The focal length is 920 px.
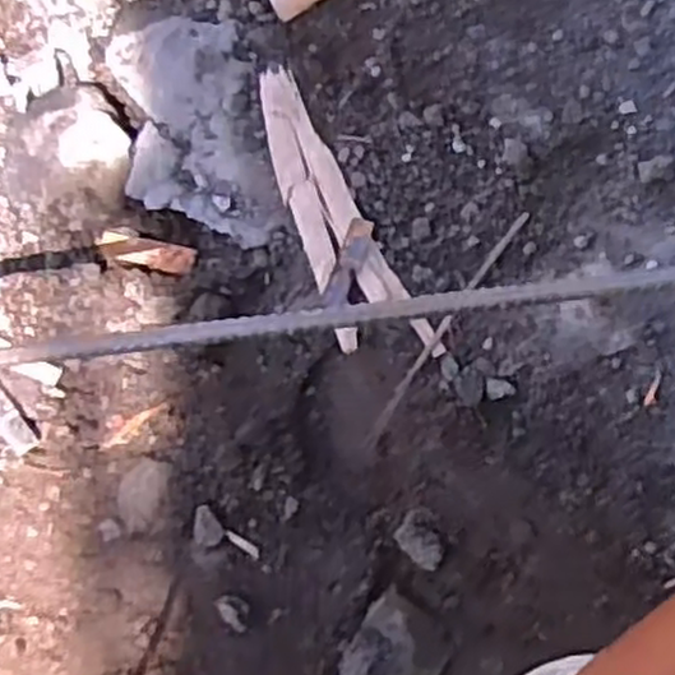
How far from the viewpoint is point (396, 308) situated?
523 mm

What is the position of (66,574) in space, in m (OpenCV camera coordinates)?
(-0.151, 0.132, 0.580)

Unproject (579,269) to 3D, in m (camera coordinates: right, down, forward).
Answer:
(0.136, -0.037, 0.501)

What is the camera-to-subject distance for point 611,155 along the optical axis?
497mm

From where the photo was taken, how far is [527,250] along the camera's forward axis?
1.679 ft

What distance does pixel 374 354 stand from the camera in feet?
1.783

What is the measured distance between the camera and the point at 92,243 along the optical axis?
0.564m

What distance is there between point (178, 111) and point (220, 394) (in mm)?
168

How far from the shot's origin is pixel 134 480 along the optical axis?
22.34 inches

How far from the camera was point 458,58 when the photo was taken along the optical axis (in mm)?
517

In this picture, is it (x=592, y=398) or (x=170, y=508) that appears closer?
(x=592, y=398)

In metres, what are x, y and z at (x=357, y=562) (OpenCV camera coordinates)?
(0.014, 0.125, 0.548)

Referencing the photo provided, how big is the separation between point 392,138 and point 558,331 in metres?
0.148

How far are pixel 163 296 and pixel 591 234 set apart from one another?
25.2cm

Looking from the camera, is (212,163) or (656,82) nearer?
(656,82)

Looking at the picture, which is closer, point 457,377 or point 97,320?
point 457,377

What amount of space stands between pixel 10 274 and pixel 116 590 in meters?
0.191

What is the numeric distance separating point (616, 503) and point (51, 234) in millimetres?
360

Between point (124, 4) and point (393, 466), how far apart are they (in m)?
0.317

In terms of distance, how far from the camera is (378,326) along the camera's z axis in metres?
0.535

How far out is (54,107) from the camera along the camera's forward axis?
55.1 cm
